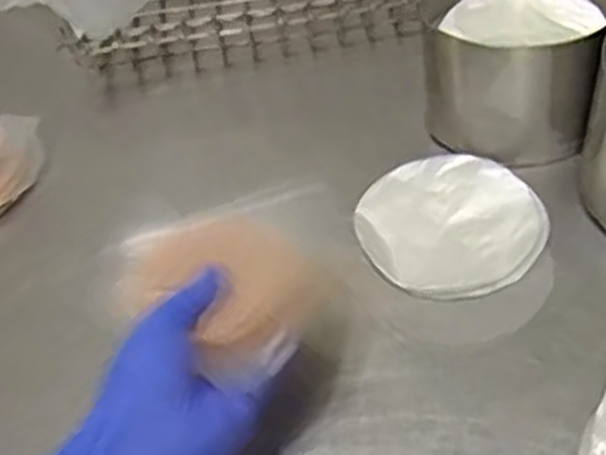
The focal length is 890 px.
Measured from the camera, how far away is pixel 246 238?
503 mm

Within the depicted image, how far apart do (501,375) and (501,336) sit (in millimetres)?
28

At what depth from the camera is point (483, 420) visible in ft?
1.623

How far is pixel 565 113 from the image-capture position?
1.985 feet

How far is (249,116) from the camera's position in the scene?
2.467 ft

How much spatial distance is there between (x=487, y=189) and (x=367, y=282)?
115mm

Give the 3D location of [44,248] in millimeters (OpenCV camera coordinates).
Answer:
(-184, 15, 661)

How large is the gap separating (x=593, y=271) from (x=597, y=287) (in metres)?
0.015

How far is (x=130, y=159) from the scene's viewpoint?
695 millimetres

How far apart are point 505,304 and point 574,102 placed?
15.8cm

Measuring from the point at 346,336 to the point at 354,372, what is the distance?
2.9 cm

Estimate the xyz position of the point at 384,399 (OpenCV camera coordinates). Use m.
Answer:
(0.048, 0.101, 0.517)

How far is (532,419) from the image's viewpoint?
0.490 m

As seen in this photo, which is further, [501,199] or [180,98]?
[180,98]

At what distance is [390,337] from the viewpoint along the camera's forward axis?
21.36 inches

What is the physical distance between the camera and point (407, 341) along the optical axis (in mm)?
538

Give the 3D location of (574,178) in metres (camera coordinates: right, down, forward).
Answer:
(0.191, -0.034, 0.609)

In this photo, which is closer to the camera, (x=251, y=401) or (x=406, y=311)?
(x=251, y=401)

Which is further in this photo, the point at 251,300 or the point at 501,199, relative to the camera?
the point at 501,199

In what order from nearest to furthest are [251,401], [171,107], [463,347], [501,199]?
[251,401], [463,347], [501,199], [171,107]

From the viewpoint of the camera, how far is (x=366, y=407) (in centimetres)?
51.8

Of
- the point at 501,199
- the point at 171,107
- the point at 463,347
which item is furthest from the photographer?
the point at 171,107
